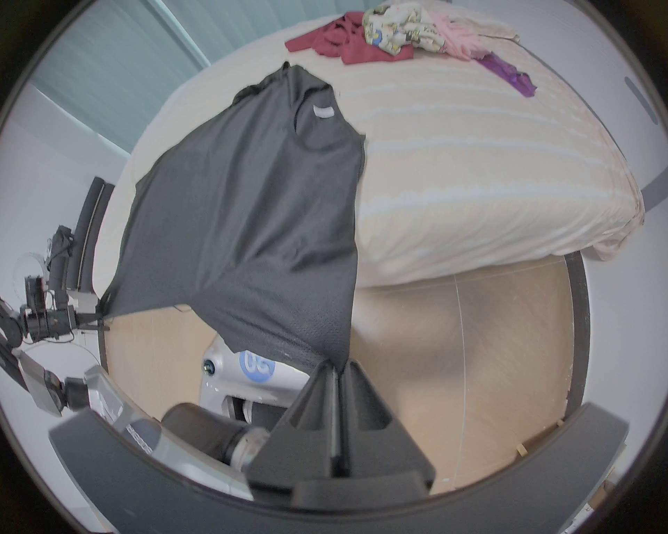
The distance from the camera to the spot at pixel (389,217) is 19cm.
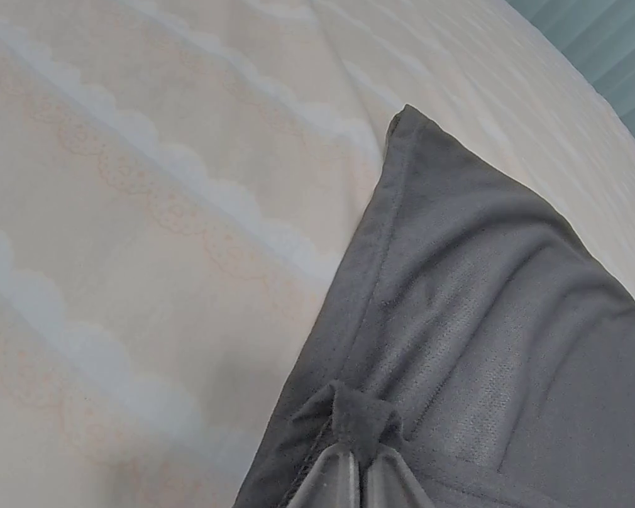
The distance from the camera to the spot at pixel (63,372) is 9cm.
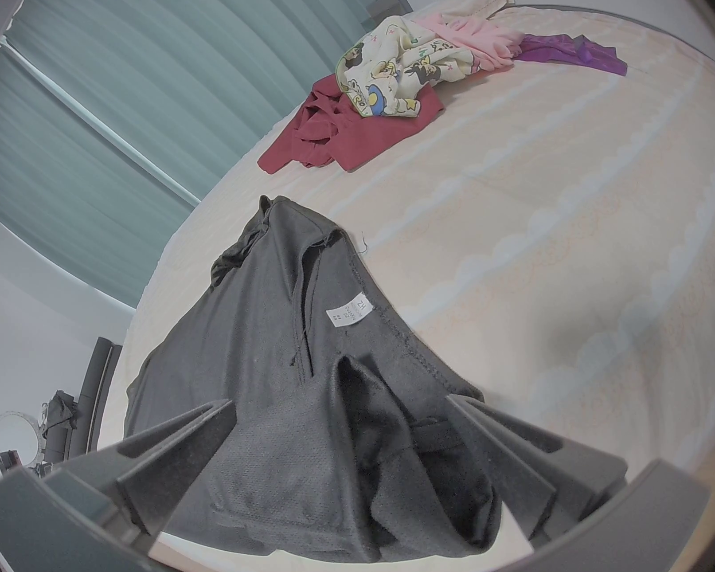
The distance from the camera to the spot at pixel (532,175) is 14cm.
